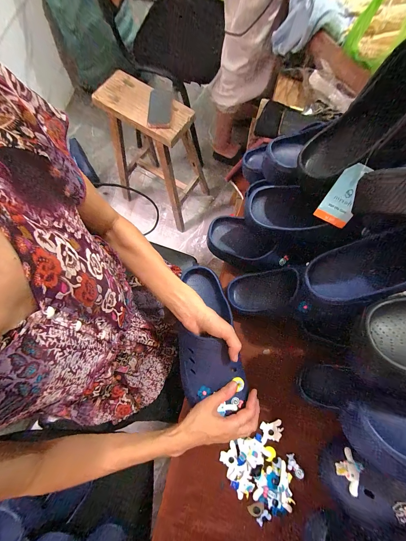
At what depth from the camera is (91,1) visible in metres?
1.422

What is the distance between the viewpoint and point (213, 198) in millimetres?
1365

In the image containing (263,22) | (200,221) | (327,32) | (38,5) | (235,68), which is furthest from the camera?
(38,5)

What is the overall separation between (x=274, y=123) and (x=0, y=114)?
71.8 cm

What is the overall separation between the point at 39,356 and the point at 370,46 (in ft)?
2.880

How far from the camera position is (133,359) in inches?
18.47

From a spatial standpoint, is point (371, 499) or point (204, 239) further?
point (204, 239)

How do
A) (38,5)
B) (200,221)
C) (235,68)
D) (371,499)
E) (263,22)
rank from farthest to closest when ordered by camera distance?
(38,5)
(200,221)
(235,68)
(263,22)
(371,499)

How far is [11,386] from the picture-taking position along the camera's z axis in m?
0.202

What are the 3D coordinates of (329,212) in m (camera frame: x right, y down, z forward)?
(0.195, -0.083, 0.344)

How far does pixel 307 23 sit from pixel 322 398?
0.919 meters

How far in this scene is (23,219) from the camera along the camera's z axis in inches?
8.01

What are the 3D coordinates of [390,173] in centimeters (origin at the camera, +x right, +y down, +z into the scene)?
(18.8, -9.3, 22.8)

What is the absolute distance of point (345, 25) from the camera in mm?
598

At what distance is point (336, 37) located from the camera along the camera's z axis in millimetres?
630

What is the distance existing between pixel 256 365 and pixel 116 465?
0.990 ft

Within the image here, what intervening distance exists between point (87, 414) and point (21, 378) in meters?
0.318

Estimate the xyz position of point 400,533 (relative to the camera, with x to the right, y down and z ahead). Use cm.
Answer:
(27.4, 36.7, 25.0)

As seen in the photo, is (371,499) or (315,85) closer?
(371,499)

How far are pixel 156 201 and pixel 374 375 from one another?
130.2cm

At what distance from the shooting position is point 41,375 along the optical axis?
0.734 ft

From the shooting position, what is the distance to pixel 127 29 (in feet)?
5.157

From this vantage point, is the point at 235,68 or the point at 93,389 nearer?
the point at 93,389
